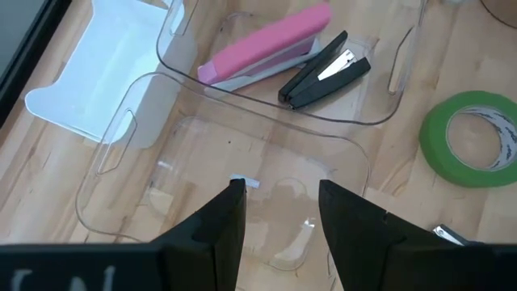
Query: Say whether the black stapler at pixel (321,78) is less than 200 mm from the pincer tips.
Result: no
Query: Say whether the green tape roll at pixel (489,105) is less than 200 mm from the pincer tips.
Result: no
